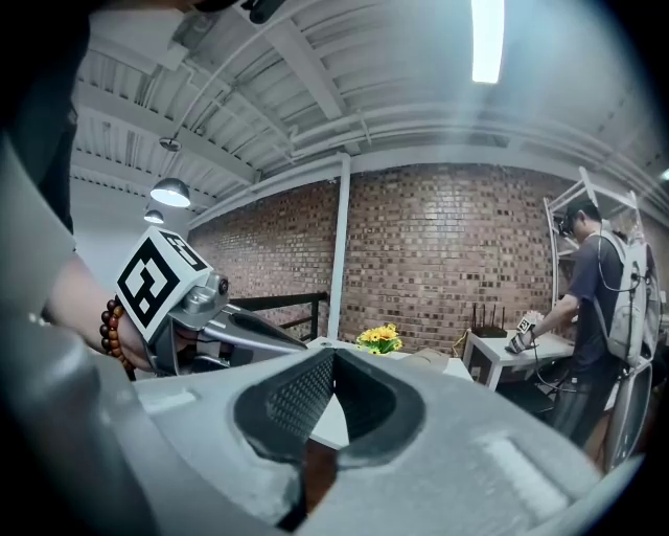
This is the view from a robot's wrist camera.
What's the camera depth reading for the surface at [317, 245]?
5.8ft
Estimate how far from the lens the surface at [466, 159] is.
3.8ft
Which has more distance from the camera: the surface at [225, 222] or the surface at [347, 235]?
the surface at [225, 222]
Depth of the surface at [454, 237] from the viewer?
4.0ft
Does the gap between the lens and the surface at [412, 134] exceed 3ft?
yep
What's the range from the camera to the surface at [379, 218]?
4.9ft
The surface at [379, 218] and the surface at [225, 222]: distance?
9.9ft
